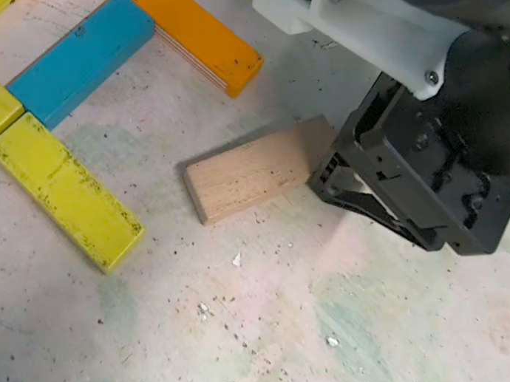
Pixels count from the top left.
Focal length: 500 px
The yellow plank at (x=92, y=215), length end to end?
Around 8.9 centimeters

Need depth of the yellow plank at (x=92, y=215) from the camera.
Around 25.3 centimeters

